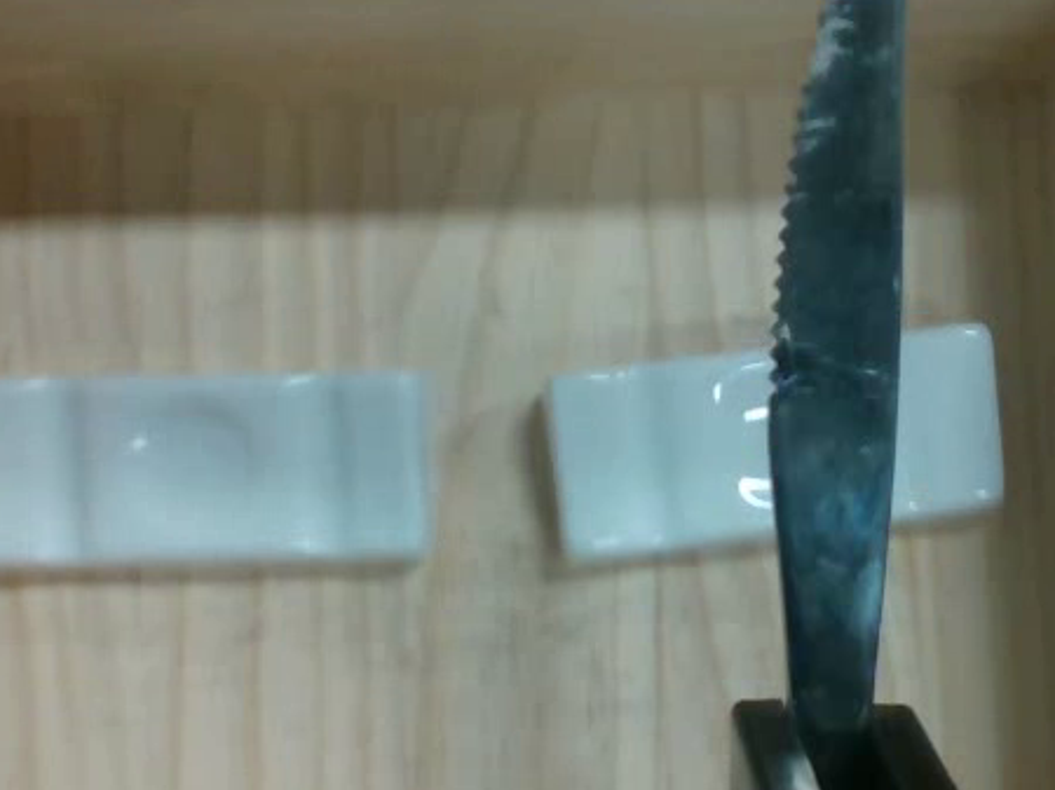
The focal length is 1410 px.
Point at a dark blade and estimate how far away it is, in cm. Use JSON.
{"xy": [833, 413], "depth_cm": 16.7}
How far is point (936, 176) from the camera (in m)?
0.35
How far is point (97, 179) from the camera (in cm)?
35.0
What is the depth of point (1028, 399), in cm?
34.3
